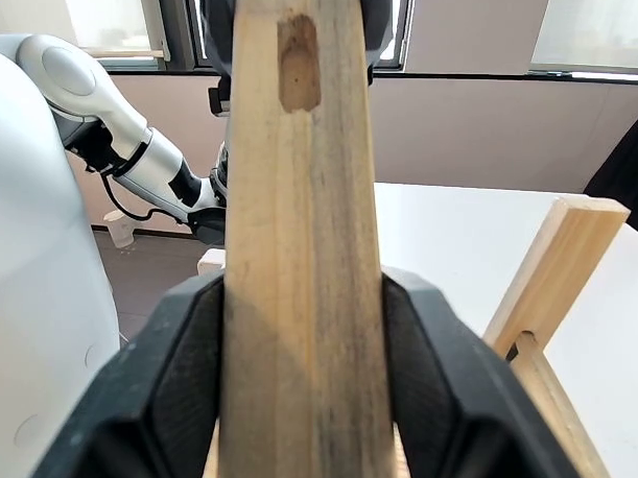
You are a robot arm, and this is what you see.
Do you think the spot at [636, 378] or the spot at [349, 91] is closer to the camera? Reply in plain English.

In this photo, of the spot at [636, 378] and the spot at [349, 91], the one closer to the camera is the spot at [349, 91].

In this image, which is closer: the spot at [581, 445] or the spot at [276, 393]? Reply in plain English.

Between the spot at [581, 445] and the spot at [276, 393], the lens is nearest to the spot at [276, 393].

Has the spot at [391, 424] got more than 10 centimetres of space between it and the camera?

no

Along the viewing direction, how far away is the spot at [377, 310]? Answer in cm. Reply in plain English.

The spot at [377, 310] has a depth from the camera of 8.1 centimetres.

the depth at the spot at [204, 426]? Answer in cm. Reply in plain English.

Relative to the camera, the spot at [204, 426] sits at a depth of 7.0 centimetres.

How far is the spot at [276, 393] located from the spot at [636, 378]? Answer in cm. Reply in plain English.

The distance from the spot at [276, 393] to the spot at [636, 378] is 47.0 centimetres.

